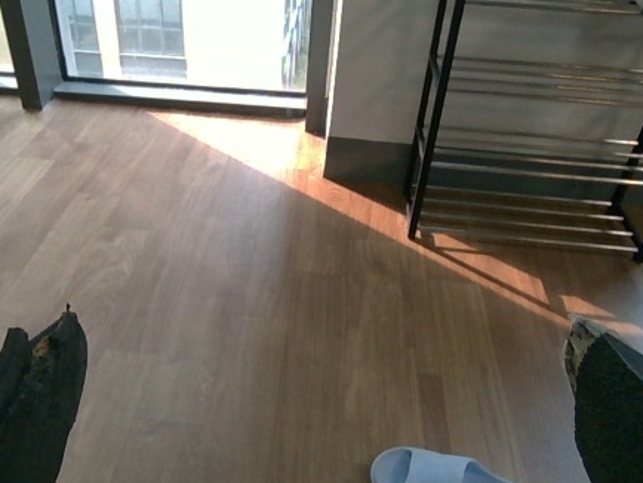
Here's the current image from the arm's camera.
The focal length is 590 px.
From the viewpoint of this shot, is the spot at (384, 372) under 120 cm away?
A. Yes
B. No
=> A
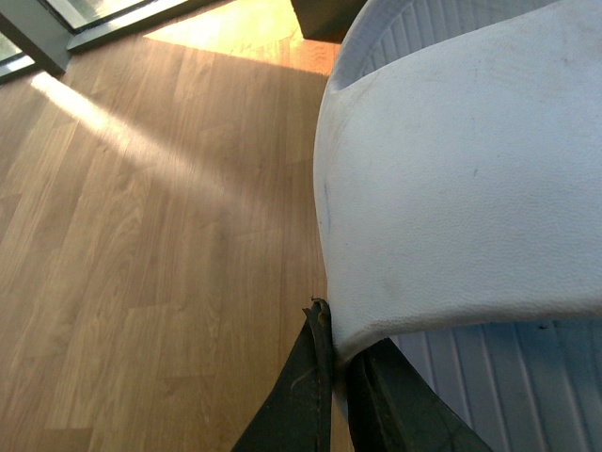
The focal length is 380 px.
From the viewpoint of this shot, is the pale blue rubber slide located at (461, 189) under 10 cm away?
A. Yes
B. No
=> A
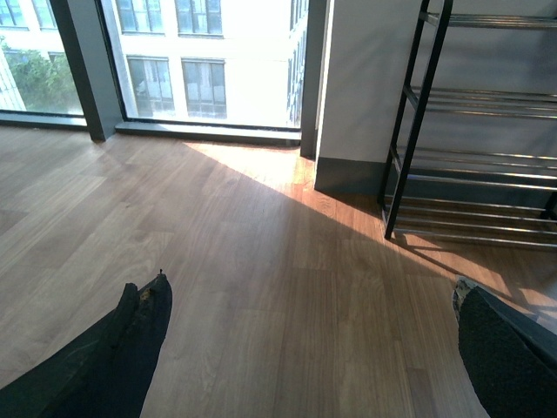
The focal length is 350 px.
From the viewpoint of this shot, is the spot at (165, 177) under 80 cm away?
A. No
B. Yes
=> A
